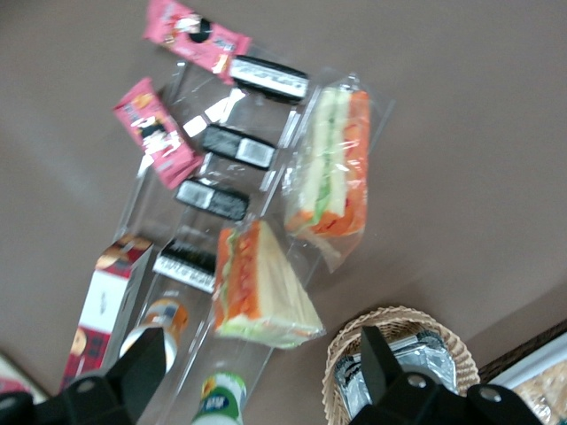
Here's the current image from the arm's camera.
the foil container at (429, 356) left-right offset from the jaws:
20 cm right.
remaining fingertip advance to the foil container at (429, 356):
28 cm.
